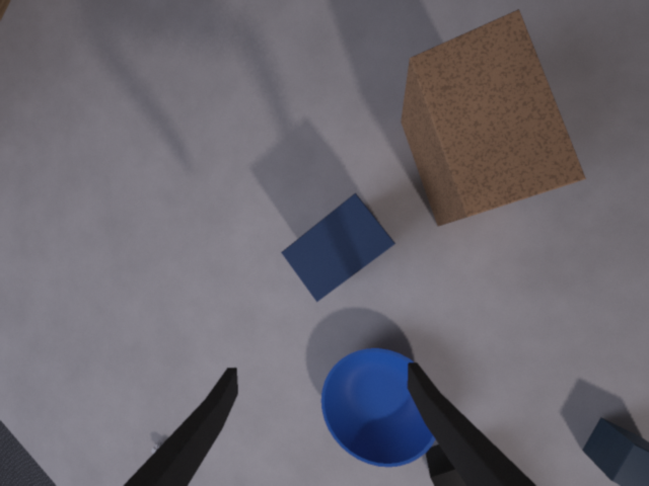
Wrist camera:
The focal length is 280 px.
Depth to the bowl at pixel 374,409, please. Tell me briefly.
It's roughly 273 millimetres from the lens.
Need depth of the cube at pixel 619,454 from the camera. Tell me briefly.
I'd say 212 millimetres.
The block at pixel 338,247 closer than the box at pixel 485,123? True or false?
False
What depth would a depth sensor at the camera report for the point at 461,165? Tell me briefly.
I'd estimate 171 millimetres.
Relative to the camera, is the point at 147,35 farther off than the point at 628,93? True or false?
True
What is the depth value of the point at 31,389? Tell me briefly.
366 millimetres from the camera.
